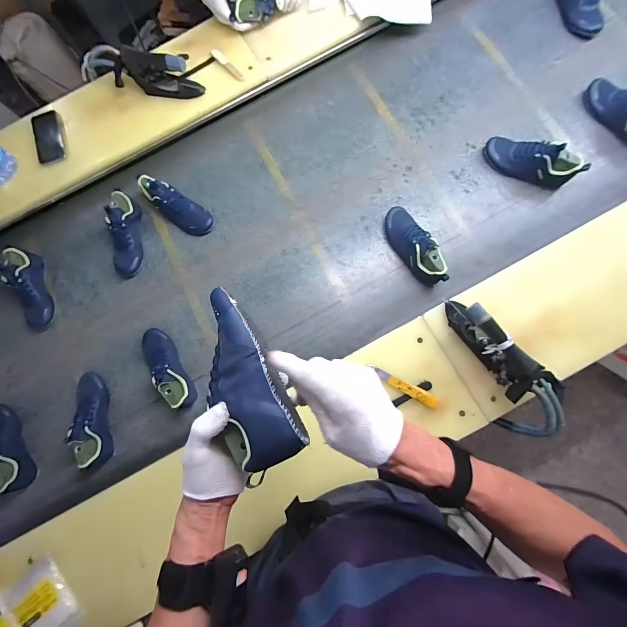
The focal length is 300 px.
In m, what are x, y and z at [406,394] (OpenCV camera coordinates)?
(0.206, 0.181, 0.676)

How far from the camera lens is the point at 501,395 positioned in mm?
649

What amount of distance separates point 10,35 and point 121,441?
217.3 cm

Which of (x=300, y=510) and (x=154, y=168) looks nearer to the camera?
(x=300, y=510)

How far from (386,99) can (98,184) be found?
872 millimetres

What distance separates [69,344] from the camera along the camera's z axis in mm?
799

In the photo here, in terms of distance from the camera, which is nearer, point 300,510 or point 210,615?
point 210,615

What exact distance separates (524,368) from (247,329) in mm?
538

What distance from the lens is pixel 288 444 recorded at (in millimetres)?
322

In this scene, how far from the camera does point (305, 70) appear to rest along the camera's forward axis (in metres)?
0.88

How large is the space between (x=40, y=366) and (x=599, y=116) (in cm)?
166.1

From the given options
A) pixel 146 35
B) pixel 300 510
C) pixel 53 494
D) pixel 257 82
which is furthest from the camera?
pixel 146 35

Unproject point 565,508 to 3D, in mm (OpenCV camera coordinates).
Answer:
(271, 210, 326)

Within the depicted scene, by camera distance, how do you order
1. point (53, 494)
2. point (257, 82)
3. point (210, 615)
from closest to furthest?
point (210, 615), point (53, 494), point (257, 82)

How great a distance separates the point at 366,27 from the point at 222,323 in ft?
3.31

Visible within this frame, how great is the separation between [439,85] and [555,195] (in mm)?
455

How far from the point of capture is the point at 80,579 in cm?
65.7

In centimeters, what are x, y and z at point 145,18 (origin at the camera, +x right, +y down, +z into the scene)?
(-88.7, -155.8, 160.3)

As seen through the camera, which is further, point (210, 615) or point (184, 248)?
point (184, 248)

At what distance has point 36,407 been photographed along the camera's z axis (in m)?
0.79

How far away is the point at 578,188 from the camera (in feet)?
2.59

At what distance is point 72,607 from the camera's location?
0.64 meters

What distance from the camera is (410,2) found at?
871 mm
